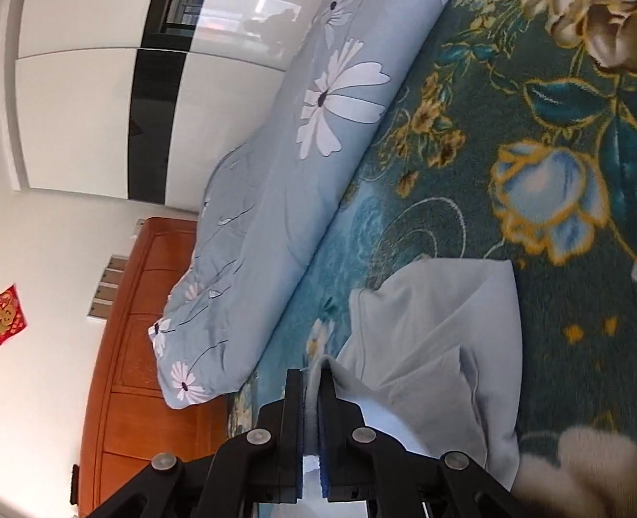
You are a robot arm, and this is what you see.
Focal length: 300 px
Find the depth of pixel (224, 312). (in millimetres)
Approximately 909 millimetres.
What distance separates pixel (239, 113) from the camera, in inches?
About 59.2 inches from the camera.
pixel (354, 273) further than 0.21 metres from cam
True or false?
true
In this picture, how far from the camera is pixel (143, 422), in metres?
It's roughly 0.900 metres from the lens.
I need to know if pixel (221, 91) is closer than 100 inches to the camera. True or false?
true
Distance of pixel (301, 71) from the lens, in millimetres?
760 millimetres, roughly.
